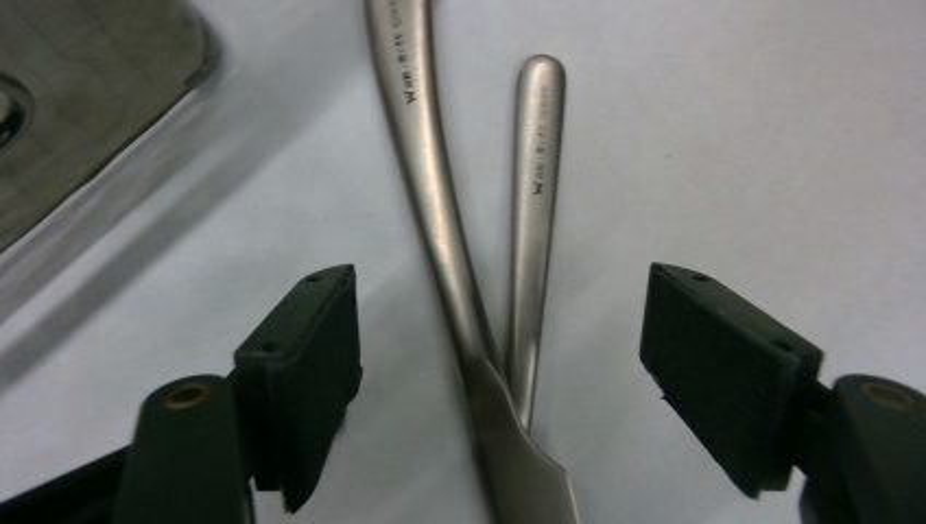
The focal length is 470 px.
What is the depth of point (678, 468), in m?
0.13
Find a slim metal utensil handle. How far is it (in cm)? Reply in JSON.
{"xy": [542, 79], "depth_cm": 12.6}
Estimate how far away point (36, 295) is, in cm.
11.5
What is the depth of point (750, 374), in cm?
6.9
